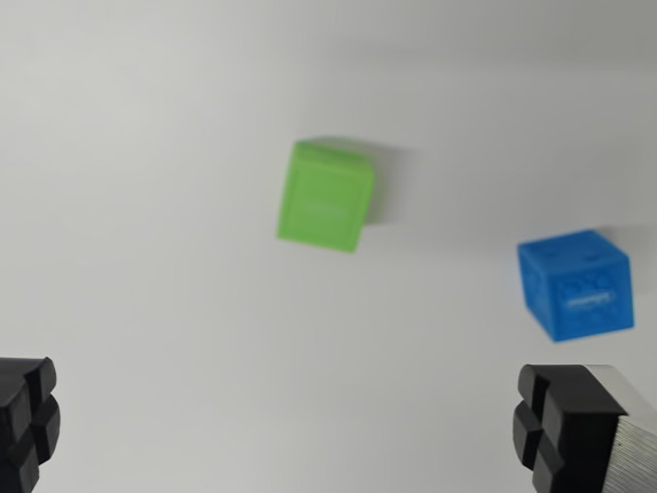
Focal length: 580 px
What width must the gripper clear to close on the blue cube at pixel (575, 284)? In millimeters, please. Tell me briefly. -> 72mm wide.
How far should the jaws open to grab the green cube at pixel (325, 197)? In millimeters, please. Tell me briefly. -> I'd put it at 56mm.
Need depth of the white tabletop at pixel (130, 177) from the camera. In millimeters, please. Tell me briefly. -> The white tabletop sits about 425mm away.
